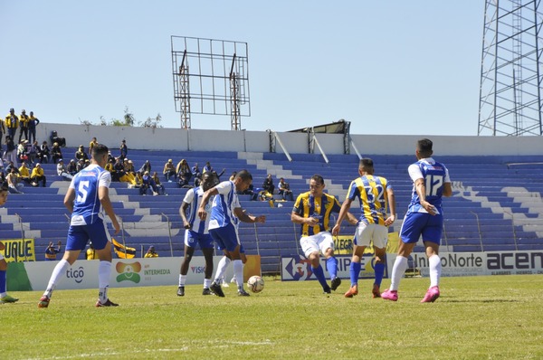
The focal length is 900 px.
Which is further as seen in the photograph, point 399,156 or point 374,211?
point 399,156

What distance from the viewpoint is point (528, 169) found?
172 feet

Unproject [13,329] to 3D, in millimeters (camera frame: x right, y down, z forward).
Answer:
(-2726, 1580, 9500)

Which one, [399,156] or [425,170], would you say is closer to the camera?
[425,170]

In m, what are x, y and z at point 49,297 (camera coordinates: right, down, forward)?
(-3.06, 1.61, 12.41)

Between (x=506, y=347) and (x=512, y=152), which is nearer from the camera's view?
(x=506, y=347)

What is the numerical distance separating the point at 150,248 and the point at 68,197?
790 inches

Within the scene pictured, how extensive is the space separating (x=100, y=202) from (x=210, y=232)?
375 centimetres

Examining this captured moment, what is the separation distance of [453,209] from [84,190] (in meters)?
33.9

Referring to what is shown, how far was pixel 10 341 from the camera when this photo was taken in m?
8.39

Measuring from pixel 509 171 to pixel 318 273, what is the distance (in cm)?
3849

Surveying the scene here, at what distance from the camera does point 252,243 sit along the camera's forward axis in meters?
36.5

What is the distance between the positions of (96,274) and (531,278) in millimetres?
13565

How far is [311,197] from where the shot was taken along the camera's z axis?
631 inches

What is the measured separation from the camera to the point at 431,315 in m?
10.3

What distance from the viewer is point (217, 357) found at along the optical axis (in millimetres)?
7039

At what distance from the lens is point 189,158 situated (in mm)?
45062

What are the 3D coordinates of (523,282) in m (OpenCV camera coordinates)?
(6.33, 2.58, 22.61)

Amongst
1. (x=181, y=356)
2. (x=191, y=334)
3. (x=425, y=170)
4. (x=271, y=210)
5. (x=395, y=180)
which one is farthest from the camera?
(x=395, y=180)

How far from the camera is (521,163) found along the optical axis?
52.9m

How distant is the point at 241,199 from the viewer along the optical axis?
132 ft

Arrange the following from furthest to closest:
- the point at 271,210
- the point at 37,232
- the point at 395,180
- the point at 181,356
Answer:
the point at 395,180
the point at 271,210
the point at 37,232
the point at 181,356

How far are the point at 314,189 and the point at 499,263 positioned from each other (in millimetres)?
20630
